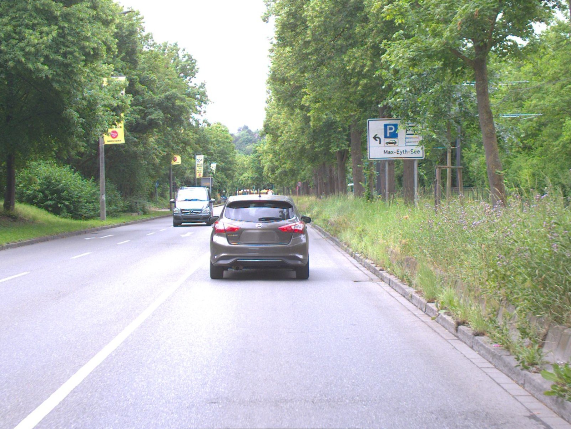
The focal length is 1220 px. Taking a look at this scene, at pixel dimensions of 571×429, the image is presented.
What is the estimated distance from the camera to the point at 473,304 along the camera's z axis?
13252 mm

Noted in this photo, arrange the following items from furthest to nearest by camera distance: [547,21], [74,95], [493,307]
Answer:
[74,95] → [547,21] → [493,307]

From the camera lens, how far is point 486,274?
14.4m

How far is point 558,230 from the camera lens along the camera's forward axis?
448 inches

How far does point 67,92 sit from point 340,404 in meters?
40.3

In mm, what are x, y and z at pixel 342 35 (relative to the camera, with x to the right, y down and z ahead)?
(1802, -5565, 38344)

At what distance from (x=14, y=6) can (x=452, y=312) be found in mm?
32736

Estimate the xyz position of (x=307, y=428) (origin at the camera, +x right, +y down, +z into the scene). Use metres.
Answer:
(0.14, 1.41, 8.13)

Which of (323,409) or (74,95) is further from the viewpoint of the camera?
(74,95)

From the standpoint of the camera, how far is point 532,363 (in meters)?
10.1

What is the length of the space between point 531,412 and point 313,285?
11734mm

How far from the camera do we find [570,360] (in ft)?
32.8

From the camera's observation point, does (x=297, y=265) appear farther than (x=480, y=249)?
Yes

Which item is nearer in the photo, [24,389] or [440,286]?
[24,389]

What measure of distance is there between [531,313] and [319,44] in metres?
27.6

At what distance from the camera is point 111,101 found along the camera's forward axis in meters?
49.1

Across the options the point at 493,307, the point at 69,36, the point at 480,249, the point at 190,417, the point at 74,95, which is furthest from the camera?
the point at 74,95

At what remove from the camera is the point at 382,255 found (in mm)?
24952

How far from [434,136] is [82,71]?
16.7 metres

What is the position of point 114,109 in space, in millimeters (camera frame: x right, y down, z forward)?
(-7488, -4543, 53337)

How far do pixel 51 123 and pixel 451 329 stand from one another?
1452 inches

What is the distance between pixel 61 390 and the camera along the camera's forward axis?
9.51m

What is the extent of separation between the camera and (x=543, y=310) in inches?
436
